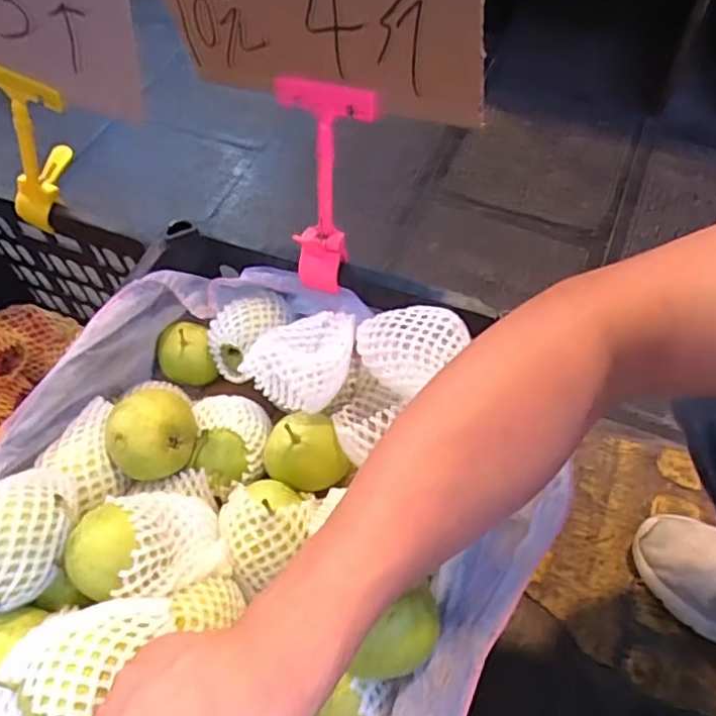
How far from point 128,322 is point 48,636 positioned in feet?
0.849

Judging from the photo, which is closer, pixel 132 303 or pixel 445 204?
pixel 132 303

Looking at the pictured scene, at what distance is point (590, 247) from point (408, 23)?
0.626 metres

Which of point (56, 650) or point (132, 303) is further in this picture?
point (132, 303)

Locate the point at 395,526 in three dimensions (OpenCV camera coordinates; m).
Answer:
(0.018, 0.080, 0.286)

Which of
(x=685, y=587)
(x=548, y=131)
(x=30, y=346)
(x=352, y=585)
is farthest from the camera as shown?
(x=548, y=131)

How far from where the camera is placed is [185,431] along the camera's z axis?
0.466 m

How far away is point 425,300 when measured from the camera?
0.515 meters

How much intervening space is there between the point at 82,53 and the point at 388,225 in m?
0.570

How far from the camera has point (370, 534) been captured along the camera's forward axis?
0.283 meters

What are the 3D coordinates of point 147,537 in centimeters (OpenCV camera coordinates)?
(-14.0, 12.0, 39.9)

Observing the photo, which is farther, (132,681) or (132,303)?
(132,303)

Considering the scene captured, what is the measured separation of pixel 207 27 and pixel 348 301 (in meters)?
0.242

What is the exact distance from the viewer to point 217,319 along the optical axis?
21.25 inches

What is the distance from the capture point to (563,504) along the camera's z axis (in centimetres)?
40.3

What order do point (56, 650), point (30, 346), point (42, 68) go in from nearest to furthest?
point (56, 650) → point (42, 68) → point (30, 346)

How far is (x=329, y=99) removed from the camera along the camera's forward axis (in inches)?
18.28

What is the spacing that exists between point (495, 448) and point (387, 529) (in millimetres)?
66

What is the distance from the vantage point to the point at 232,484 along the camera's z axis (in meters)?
0.485

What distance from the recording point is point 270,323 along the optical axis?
0.548 m

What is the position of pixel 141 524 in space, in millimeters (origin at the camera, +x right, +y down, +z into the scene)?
(-145, 112, 402)

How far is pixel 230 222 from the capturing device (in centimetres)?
102.6

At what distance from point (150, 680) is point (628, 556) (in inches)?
22.13
